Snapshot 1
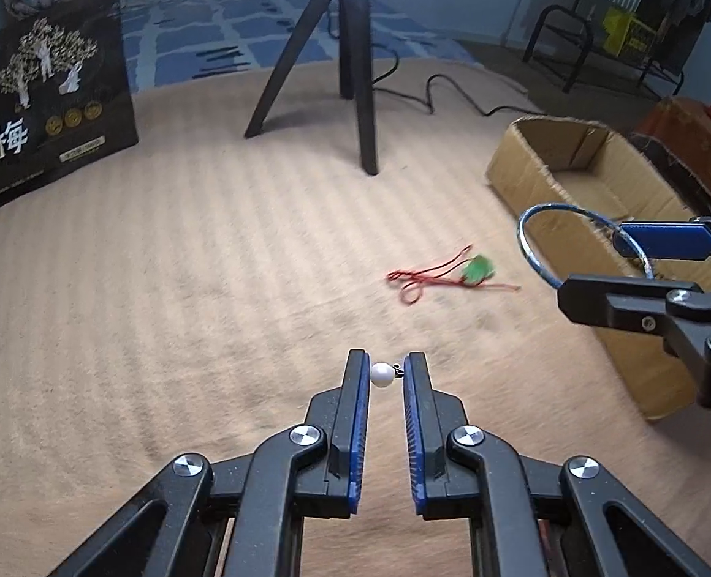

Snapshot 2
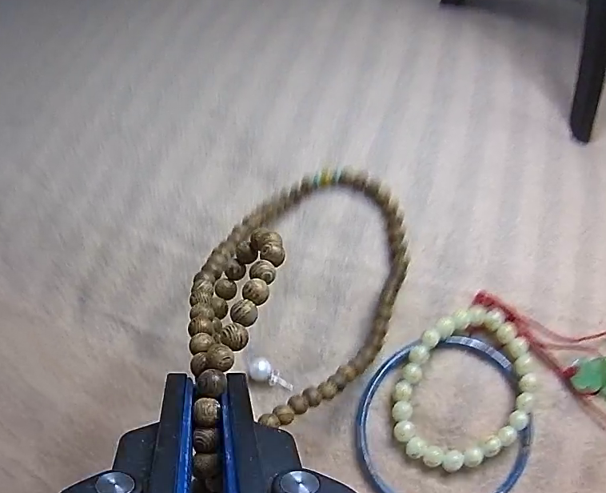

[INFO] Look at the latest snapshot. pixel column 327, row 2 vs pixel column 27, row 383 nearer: Pixel column 27, row 383.
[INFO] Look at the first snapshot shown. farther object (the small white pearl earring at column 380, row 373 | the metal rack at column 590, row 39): The metal rack.
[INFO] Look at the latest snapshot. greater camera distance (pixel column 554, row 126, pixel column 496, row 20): Pixel column 496, row 20.
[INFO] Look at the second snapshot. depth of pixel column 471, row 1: 10.9 inches.
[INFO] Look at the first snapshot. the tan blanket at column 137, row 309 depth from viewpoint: 8.1 inches.
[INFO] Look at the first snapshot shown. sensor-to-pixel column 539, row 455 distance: 7.2 inches.
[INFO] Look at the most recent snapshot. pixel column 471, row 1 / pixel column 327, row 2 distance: 3.7 inches.
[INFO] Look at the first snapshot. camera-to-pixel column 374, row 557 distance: 5.8 inches.
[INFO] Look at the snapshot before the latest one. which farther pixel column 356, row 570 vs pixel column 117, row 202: Pixel column 117, row 202.
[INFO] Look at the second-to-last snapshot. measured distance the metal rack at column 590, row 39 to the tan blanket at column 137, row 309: 73.3 inches.
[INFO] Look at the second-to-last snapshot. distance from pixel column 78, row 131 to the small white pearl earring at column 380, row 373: 12.7 inches.
